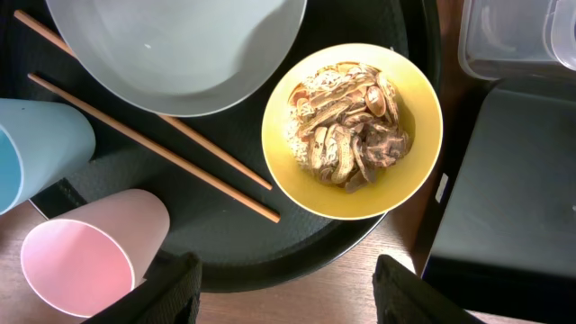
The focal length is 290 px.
**Measure how far the bowl at pixel [320, 198] and the pink cup at pixel [88, 250] are from each other. [metres]**
0.181 m

**Edge to edge, how wide is the bowl at pixel [320, 198]? [metres]**
0.120 m

**the blue cup at pixel [47, 133] or the thin wooden chopstick at pixel [106, 120] nearer to camera**
the blue cup

